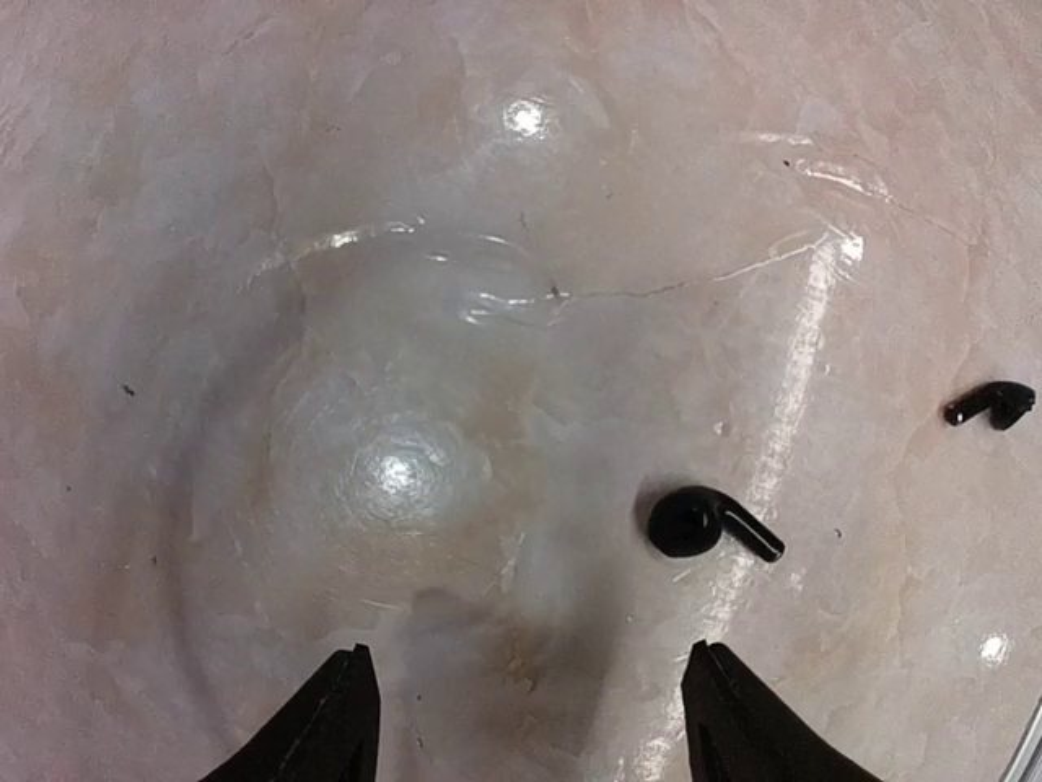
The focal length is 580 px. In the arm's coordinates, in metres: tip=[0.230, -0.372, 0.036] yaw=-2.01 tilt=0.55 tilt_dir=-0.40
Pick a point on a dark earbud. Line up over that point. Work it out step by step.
Dark earbud: pixel (689, 520)
Where the gripper would land: (532, 627)
Offset right in the picture ≈ 0.035 m
Offset up in the picture ≈ 0.024 m
Picture right, in the arm's axes = (cos(yaw), sin(yaw)) = (cos(-2.01), sin(-2.01)) = (-0.425, -0.905)
Picture up, in the arm's axes = (-sin(yaw), cos(yaw)) = (0.905, -0.425)
Move = offset right × picture right + offset up × picture up = 0.035 × (-0.425, -0.905) + 0.024 × (0.905, -0.425) = (0.007, -0.042) m
Goal = tip + move = (0.230, -0.372) + (0.007, -0.042) = (0.237, -0.414) m
Distance to move = √(0.007² + (-0.042)²) = 0.043 m
Already lined up (within 0.02 m)? 0.043 ≥ 0.02, so no
